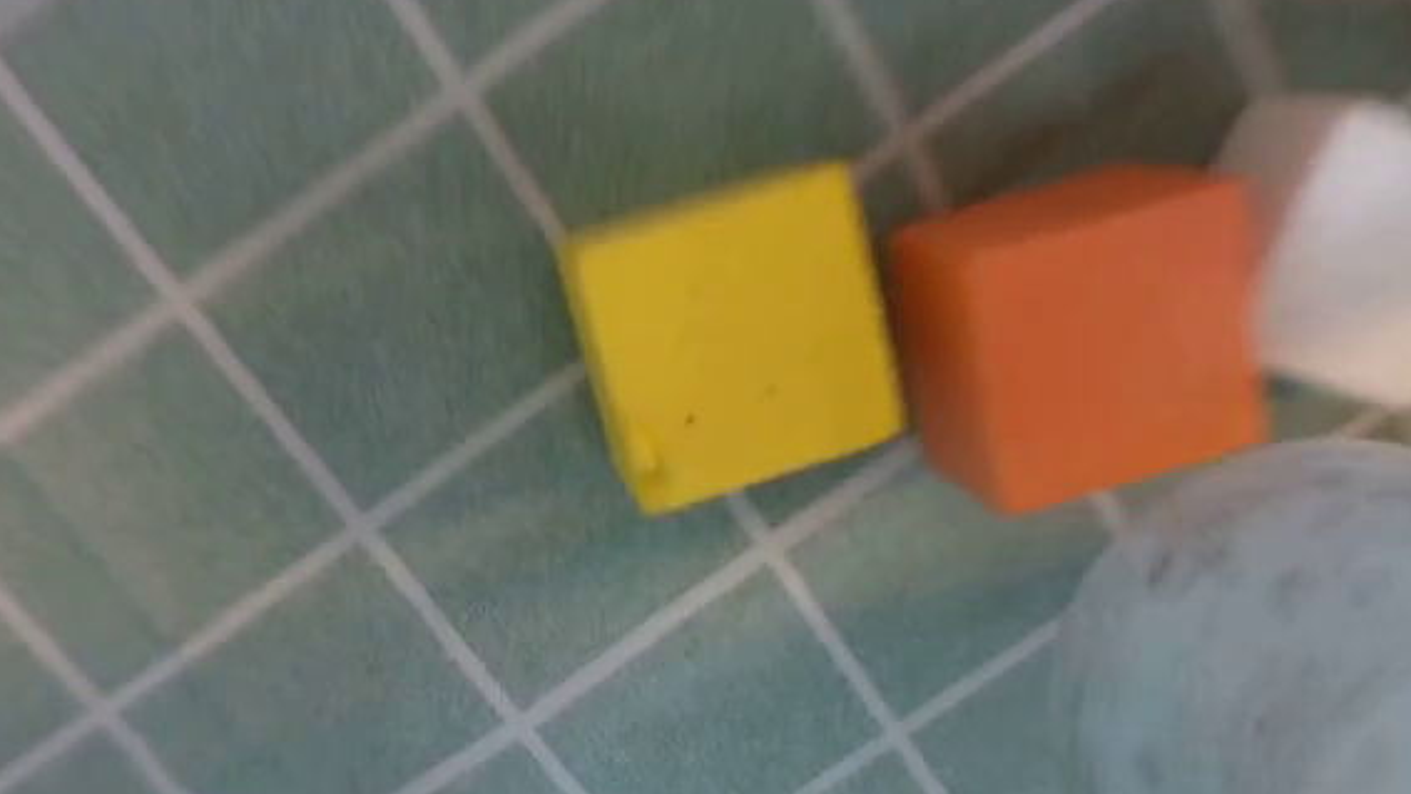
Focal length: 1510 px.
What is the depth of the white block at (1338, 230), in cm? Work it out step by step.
Actual span ≈ 3.9 cm
Edge pixels: (1338, 98), (1338, 389)
Apparent span = 389 - 98 = 291 px
Distance = focal length * actual span / apparent span = 1510 * 3.9 / 291 = 20.2 cm
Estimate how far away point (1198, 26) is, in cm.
21.7
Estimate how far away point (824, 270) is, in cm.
18.7
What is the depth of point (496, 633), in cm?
23.4
